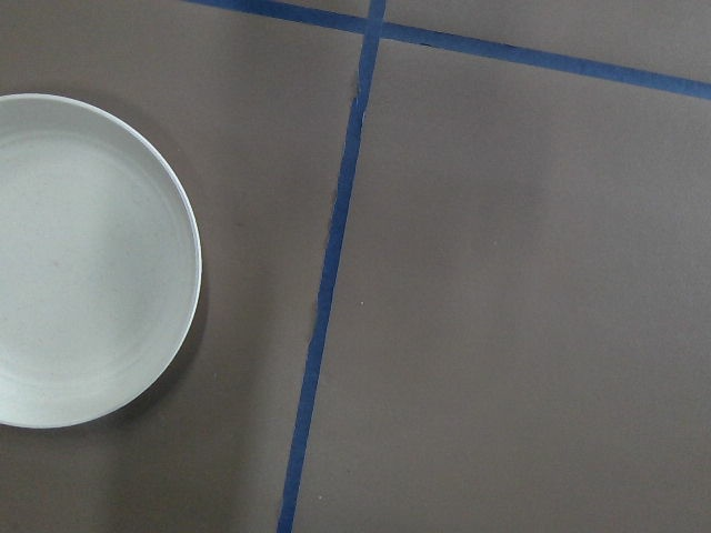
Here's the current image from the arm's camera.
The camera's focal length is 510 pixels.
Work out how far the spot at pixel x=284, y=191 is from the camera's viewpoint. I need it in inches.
Roughly 13.1 inches
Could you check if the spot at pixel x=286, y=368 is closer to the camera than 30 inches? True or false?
True
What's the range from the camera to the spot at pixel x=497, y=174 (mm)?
Roughly 333 millimetres
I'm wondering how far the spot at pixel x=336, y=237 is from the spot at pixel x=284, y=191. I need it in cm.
Roughly 4.4 centimetres
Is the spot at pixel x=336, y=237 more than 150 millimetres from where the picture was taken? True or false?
True
